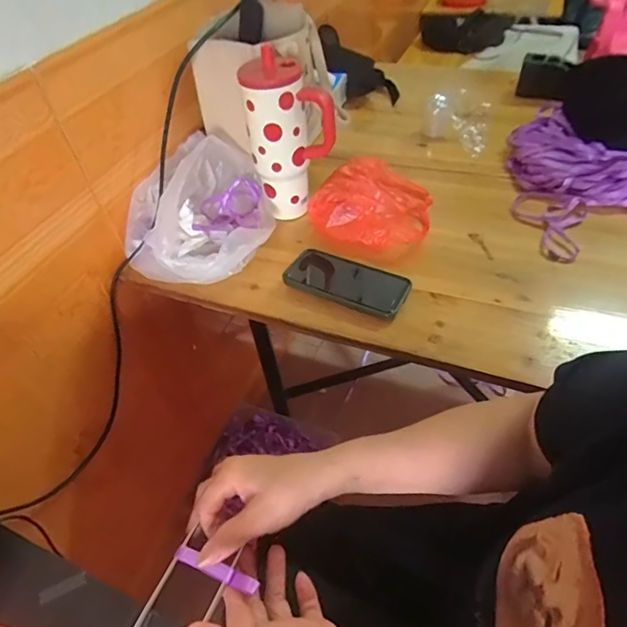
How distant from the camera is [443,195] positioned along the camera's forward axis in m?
0.744

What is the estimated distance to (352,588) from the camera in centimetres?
53.8

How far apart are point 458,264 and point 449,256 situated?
1.8 cm

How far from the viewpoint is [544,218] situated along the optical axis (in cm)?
67.4

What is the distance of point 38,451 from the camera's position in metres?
0.626

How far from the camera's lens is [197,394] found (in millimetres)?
1016

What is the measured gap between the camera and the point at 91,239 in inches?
24.99

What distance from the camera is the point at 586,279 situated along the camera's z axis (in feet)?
1.935

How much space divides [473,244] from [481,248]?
14 mm

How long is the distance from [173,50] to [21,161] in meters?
0.299

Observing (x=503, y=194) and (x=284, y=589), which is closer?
(x=284, y=589)

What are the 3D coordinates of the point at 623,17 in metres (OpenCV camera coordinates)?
(1.381, -1.316, 2.018)

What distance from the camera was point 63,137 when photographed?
559 mm

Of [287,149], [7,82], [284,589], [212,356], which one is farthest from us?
[212,356]

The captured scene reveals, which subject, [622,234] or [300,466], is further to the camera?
[622,234]

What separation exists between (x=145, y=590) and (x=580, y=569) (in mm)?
806

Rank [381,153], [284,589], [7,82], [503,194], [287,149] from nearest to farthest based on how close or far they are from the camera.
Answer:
[284,589], [7,82], [287,149], [503,194], [381,153]

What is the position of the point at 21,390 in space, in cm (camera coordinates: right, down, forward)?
(-37.6, 9.9, 58.4)

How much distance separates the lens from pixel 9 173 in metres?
0.505

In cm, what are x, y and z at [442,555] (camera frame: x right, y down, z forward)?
(13.6, 25.5, 47.8)

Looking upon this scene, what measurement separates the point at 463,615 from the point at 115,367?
1.966 feet

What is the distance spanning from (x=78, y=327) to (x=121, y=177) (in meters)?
0.225

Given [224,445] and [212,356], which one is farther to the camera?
[224,445]
